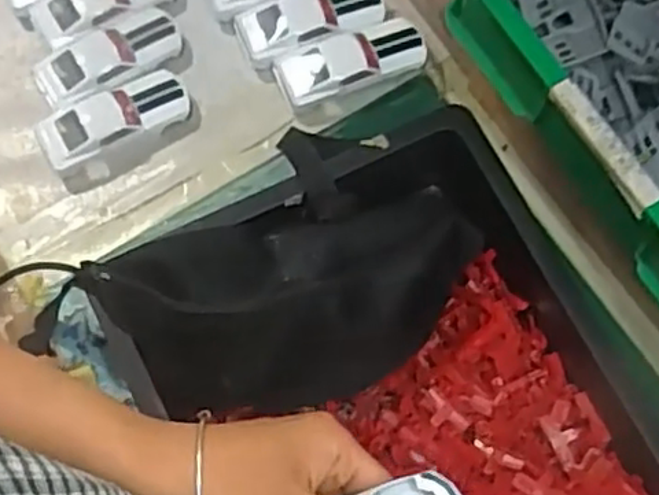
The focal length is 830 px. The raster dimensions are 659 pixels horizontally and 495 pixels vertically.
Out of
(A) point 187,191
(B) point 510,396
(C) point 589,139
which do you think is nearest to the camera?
(C) point 589,139

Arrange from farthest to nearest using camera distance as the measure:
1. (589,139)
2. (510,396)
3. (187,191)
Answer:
1. (187,191)
2. (510,396)
3. (589,139)

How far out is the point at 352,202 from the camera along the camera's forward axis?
62.2 centimetres

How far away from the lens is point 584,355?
63.6 cm

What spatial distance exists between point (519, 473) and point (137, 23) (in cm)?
53.0

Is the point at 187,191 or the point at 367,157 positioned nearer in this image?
the point at 367,157

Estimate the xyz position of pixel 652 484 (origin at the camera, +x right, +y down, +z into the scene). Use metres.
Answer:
(0.226, 0.166, 0.572)

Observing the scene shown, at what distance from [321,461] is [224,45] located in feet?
1.695

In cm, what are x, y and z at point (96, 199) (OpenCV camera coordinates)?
(-20.6, -4.2, 73.6)

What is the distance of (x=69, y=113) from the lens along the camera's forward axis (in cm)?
75.2

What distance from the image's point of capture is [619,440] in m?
0.596

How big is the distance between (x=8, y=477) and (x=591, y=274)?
1.779 feet

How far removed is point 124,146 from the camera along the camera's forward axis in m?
0.741

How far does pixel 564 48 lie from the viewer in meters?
0.583

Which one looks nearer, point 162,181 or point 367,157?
point 367,157

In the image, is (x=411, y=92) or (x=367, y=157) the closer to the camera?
(x=367, y=157)

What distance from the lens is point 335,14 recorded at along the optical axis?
772mm

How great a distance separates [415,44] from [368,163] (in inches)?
6.55

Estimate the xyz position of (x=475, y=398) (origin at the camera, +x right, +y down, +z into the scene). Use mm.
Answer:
(110, 114, 619)

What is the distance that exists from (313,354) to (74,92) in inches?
13.48

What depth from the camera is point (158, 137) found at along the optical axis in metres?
0.748

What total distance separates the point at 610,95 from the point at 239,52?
1.155 feet

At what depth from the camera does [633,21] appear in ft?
1.868
